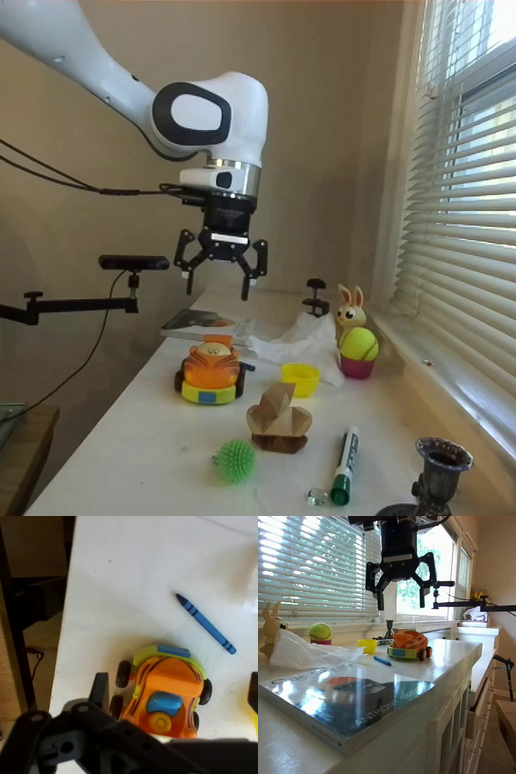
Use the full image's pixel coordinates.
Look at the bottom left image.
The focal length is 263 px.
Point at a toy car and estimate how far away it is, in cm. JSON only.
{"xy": [174, 677], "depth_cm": 23.4}
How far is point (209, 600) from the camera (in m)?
0.256
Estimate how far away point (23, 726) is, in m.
0.102
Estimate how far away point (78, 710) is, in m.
0.113
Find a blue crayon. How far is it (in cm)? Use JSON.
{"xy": [205, 623], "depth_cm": 25.9}
